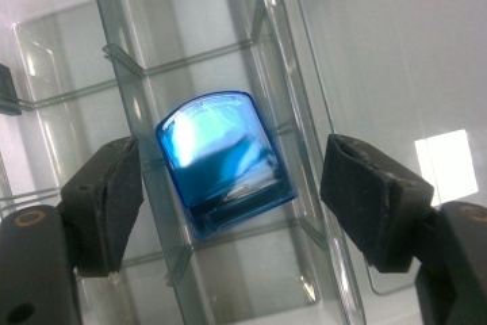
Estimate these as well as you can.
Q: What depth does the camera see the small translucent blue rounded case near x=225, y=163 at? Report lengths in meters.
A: The depth is 0.135 m.
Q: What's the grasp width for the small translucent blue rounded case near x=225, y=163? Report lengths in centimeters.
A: Just about 4.9 cm.
